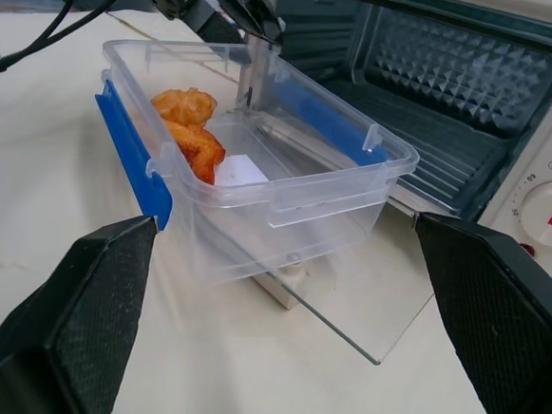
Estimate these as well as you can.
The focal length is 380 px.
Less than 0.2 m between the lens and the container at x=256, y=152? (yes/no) no
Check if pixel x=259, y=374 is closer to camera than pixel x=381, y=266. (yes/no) yes
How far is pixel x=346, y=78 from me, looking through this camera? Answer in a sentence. The depth of pixel x=346, y=78 is 0.498 m.
